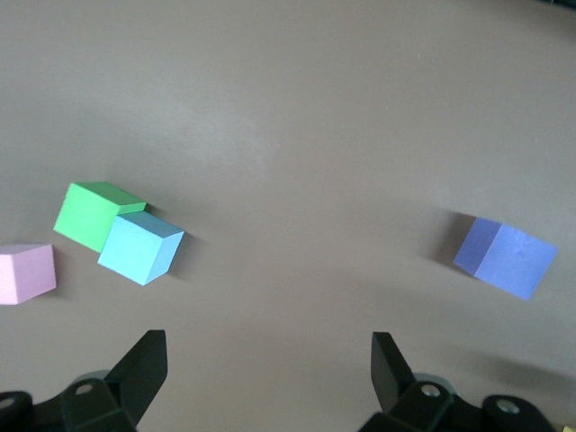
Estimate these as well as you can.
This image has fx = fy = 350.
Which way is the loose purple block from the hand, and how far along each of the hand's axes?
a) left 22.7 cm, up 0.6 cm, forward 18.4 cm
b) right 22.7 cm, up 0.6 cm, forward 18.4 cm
b

